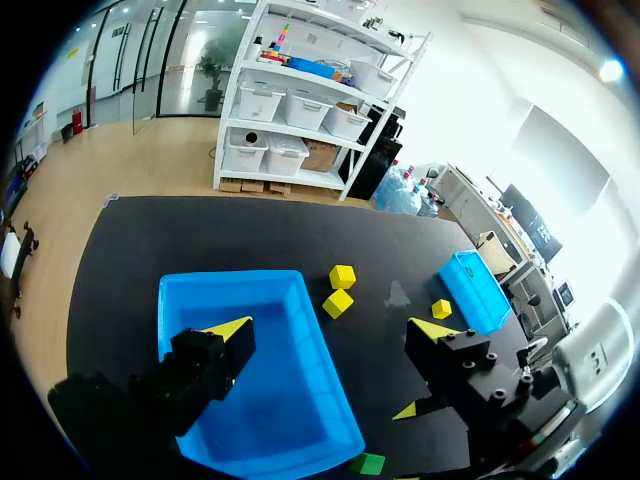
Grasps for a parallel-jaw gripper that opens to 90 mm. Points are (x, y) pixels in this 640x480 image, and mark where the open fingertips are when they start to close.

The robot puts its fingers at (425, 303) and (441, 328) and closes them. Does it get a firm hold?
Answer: No

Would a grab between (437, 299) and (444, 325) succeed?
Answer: Yes

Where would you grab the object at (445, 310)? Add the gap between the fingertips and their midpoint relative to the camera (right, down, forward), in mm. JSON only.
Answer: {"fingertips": [[430, 299], [446, 323]], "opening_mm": 65, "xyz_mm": [235, 145, 394]}

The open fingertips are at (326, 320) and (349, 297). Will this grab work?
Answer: Yes

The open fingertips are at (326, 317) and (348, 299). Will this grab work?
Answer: Yes

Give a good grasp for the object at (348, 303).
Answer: [[324, 294], [347, 317]]

